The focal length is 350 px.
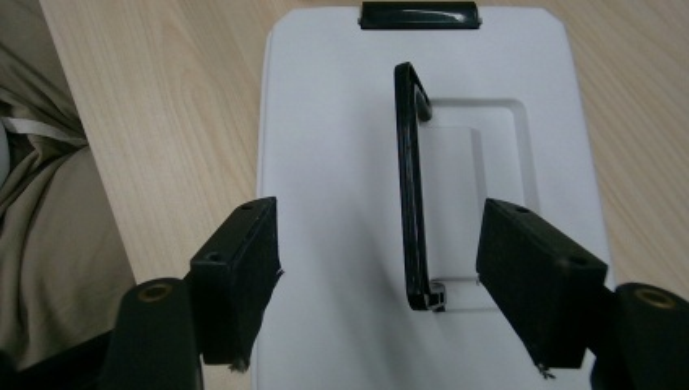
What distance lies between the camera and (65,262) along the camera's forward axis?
0.28 m

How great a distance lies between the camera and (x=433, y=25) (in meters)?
0.21

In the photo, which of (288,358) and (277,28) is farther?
(277,28)

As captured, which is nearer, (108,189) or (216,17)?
(108,189)

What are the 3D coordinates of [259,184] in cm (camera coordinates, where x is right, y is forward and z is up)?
(-4.6, 19.0, 0.6)

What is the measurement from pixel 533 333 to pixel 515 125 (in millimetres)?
150

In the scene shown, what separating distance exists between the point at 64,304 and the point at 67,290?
0.01m

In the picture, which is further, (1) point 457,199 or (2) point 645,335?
(1) point 457,199

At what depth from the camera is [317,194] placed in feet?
0.61

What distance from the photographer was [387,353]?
0.17 meters

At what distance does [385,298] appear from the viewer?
17.5 cm

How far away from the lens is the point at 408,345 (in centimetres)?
17.0

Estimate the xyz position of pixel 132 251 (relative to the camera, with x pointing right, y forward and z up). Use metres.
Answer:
(-0.121, 0.201, -0.032)

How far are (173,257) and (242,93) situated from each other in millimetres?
108

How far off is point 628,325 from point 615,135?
0.686 feet

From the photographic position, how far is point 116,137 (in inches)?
8.53

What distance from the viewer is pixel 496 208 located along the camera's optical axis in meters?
0.10

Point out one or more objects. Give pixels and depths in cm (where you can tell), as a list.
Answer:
- black latch (420,15)
- raised black handle (413,187): 14.1 cm
